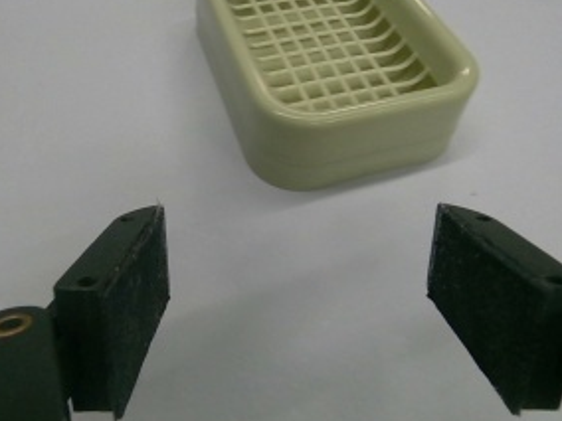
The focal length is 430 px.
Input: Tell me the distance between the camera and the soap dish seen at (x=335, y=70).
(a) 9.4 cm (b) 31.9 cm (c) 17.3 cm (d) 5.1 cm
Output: (c)
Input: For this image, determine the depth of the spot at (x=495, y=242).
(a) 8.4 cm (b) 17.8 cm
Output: (a)
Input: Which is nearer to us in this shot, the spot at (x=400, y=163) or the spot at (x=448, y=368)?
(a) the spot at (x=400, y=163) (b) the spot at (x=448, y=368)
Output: (b)
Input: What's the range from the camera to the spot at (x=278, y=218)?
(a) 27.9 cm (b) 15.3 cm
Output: (b)
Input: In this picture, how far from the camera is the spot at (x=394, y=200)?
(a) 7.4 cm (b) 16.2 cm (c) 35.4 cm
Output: (b)
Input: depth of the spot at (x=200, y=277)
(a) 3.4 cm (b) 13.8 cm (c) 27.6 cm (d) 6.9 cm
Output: (b)
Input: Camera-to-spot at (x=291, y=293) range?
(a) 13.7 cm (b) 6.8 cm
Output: (a)
